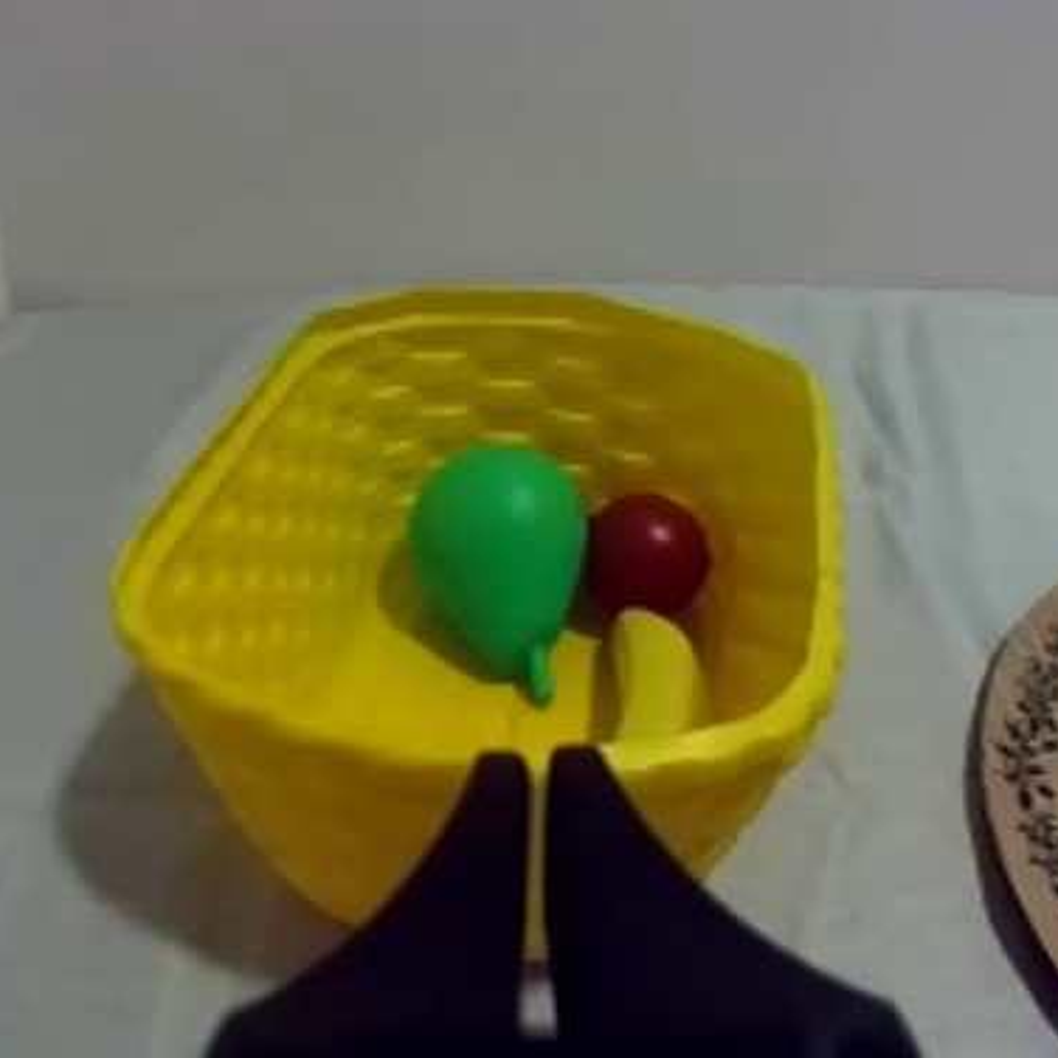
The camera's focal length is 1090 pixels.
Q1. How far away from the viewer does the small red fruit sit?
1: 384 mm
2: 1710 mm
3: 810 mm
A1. 1

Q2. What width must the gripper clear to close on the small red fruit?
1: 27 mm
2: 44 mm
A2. 2

